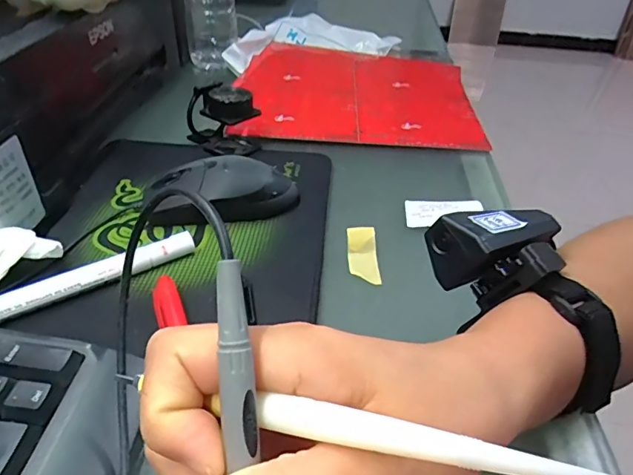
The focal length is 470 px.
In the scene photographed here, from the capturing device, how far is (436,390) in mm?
142

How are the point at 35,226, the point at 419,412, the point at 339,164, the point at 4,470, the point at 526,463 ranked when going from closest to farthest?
the point at 526,463 < the point at 419,412 < the point at 4,470 < the point at 35,226 < the point at 339,164

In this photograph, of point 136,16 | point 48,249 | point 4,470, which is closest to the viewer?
point 4,470

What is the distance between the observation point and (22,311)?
0.266m

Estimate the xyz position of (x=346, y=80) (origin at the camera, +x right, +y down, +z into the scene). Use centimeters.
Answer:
(3.5, -18.5, 55.5)

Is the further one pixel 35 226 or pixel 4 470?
pixel 35 226

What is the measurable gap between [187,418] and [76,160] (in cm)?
32.0

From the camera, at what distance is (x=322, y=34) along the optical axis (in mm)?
643

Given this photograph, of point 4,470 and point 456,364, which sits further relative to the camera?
point 4,470

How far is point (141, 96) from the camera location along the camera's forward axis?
19.59 inches

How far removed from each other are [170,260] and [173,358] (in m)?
0.187

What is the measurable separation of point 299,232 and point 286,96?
0.223m

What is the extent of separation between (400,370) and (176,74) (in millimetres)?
545

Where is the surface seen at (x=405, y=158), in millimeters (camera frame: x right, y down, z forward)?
(83, -74, 440)

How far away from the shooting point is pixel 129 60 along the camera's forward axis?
22.39 inches

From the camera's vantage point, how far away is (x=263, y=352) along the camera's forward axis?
137 mm

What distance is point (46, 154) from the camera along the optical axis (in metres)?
0.327

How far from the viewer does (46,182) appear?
0.325 m

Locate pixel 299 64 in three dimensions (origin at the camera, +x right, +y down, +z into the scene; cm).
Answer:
(-2.1, -21.2, 58.0)

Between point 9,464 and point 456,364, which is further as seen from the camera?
point 9,464

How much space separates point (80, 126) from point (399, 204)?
274 millimetres

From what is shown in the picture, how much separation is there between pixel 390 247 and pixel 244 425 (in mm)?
224

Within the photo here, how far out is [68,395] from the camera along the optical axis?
21.1 centimetres
